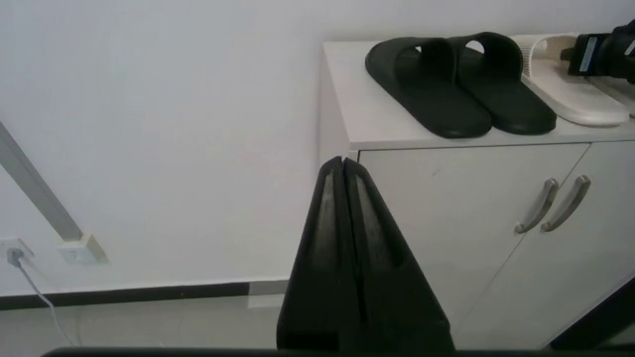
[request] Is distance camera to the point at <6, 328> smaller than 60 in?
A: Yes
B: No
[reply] A
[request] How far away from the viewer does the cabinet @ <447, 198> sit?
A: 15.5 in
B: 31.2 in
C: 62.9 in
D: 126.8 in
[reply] A
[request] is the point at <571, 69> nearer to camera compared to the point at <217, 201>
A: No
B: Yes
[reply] B
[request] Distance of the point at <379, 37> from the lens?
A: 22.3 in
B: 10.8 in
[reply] A
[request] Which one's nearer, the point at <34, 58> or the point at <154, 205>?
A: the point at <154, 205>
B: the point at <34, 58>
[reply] B
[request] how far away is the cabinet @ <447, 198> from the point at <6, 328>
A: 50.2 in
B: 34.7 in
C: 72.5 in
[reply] A
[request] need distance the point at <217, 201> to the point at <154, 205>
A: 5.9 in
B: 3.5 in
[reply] A
